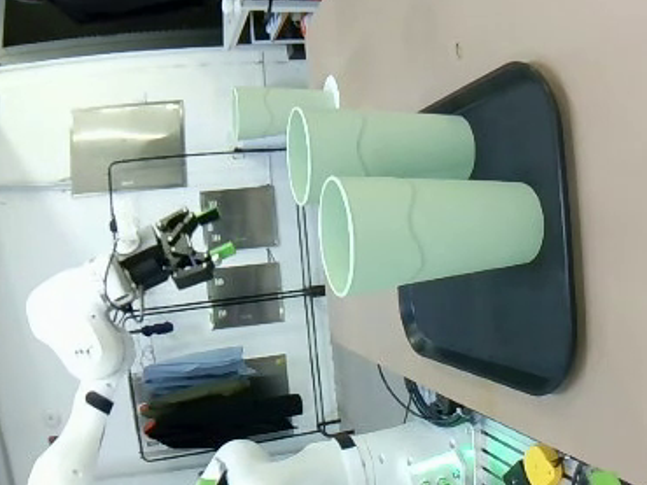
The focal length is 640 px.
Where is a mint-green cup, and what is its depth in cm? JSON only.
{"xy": [392, 233], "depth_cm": 42.5}
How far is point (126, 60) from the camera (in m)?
3.80
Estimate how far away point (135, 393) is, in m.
3.94
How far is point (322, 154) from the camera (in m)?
0.51
